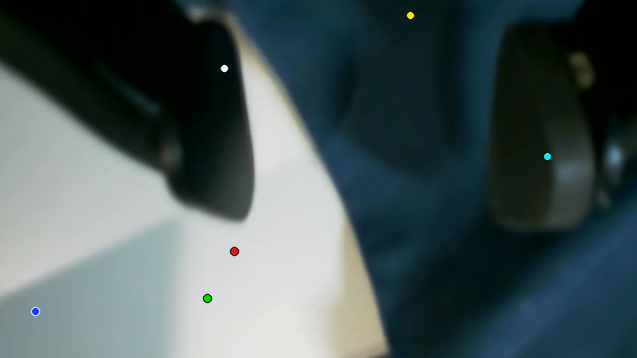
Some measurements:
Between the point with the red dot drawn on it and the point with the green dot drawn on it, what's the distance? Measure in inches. 0.7in
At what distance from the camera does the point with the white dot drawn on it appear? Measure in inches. 3.8in
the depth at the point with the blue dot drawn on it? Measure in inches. 6.7in
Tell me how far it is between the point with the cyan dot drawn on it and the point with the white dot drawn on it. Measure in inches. 2.4in
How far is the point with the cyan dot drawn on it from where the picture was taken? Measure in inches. 2.9in
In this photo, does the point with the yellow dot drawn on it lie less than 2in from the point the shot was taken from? nope
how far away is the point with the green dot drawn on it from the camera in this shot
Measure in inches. 6.1in
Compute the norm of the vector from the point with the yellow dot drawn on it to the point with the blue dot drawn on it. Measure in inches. 5.9in
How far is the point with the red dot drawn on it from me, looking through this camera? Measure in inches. 6.0in
